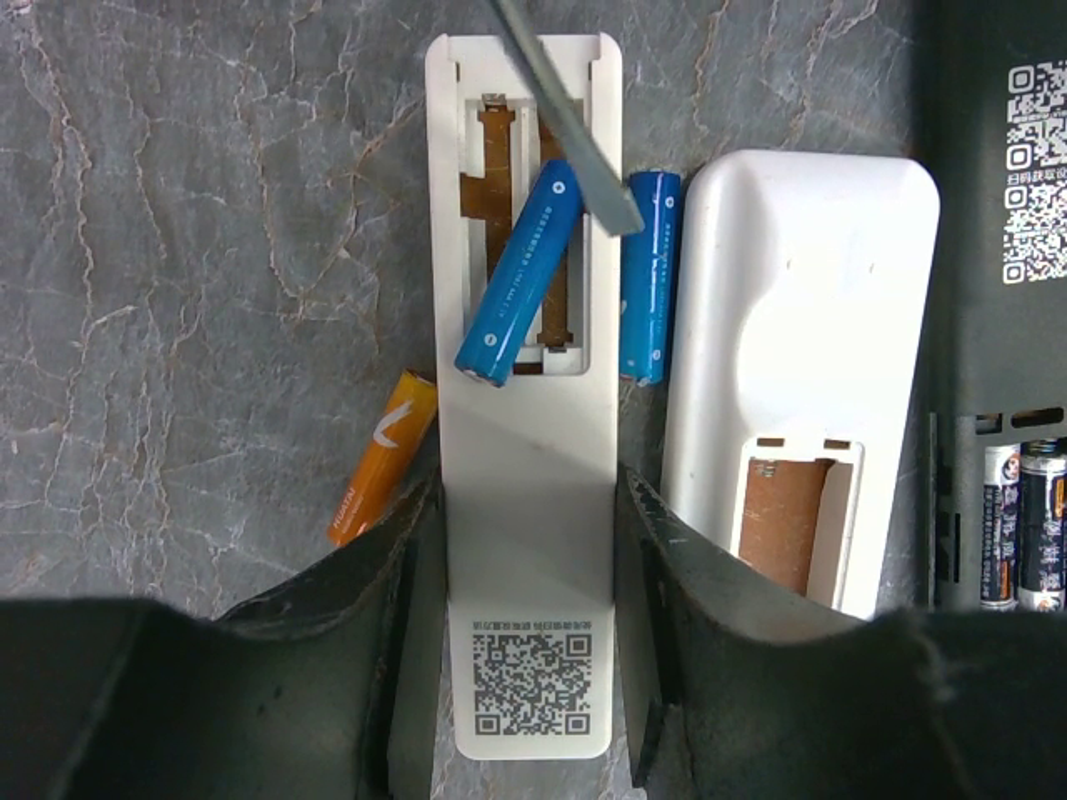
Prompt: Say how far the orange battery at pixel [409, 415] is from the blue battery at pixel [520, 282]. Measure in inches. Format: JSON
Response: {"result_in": 1.6}

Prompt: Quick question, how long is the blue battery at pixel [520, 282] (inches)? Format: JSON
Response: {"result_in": 1.6}

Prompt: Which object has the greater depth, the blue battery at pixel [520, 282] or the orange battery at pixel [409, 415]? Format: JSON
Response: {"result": "orange battery"}

